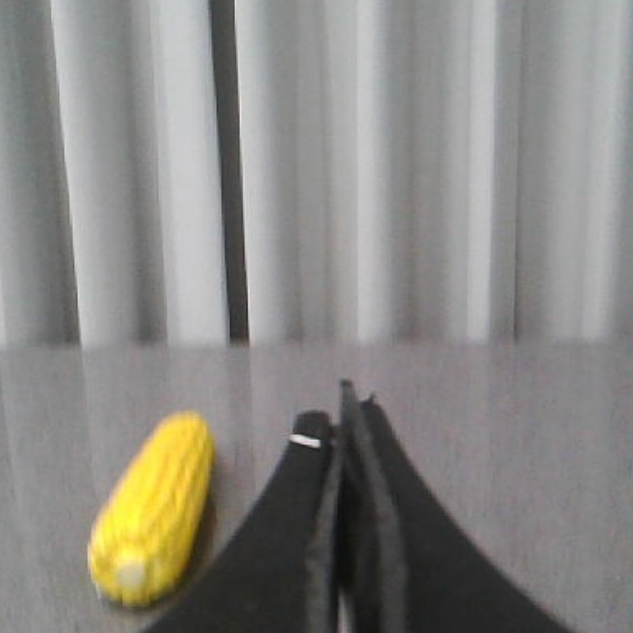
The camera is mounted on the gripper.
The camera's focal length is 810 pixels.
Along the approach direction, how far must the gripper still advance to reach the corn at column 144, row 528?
23.4 centimetres
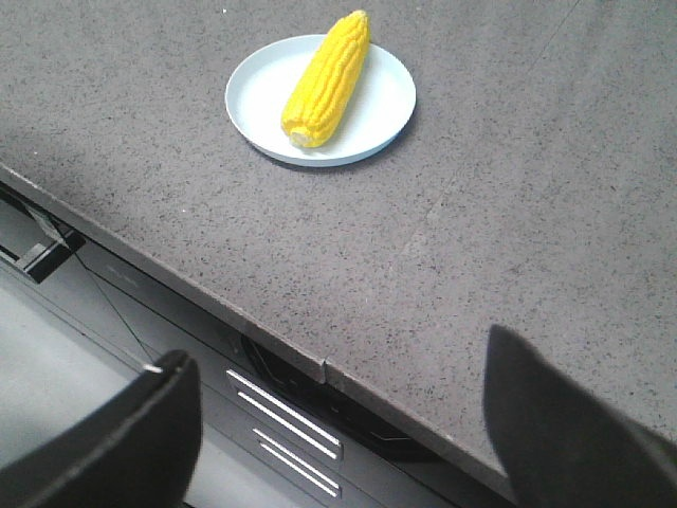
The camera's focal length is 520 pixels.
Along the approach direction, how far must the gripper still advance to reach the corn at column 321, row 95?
38.0 centimetres
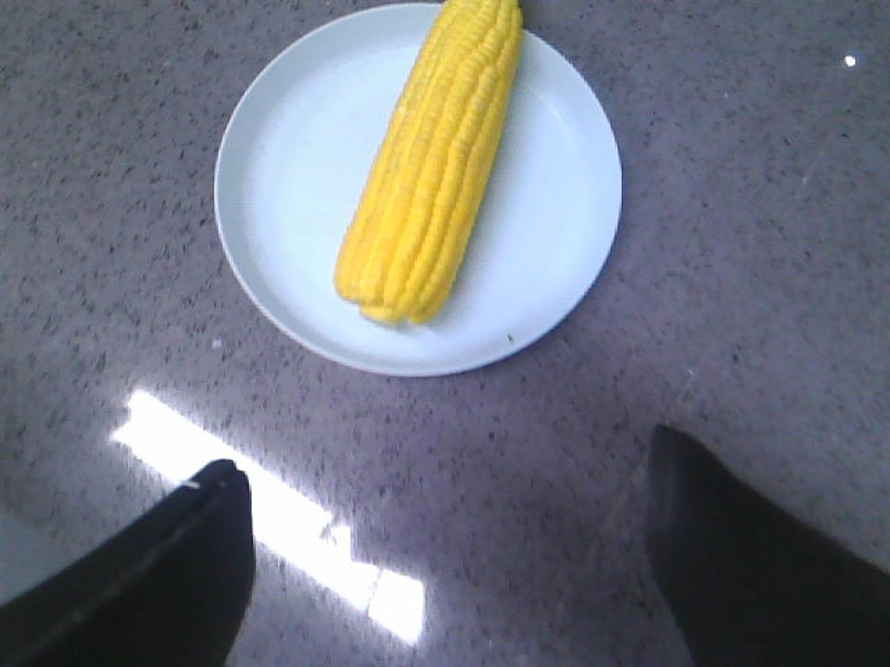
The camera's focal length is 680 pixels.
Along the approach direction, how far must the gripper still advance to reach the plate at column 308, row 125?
25.0 centimetres
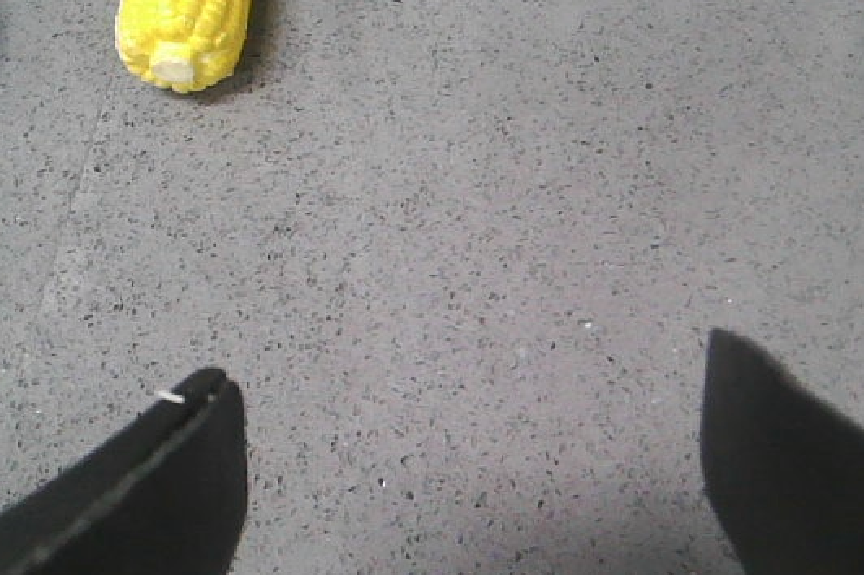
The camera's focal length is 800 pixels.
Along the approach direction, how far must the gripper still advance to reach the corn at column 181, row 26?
21.9 centimetres
